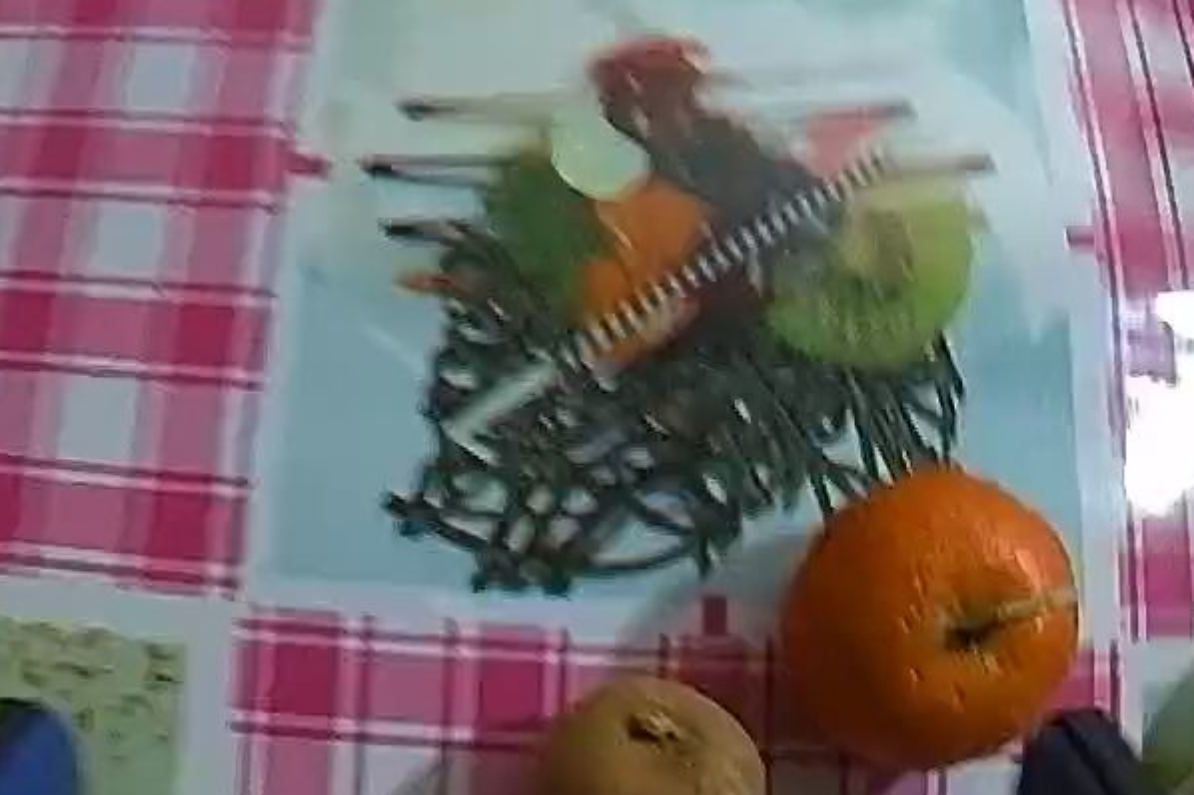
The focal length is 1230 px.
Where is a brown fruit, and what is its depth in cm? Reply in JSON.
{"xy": [645, 772], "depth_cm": 12.9}
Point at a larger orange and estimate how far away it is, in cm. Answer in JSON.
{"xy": [923, 636], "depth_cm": 13.1}
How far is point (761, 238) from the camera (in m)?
0.175
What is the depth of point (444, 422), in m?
0.163
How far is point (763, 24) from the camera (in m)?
0.187
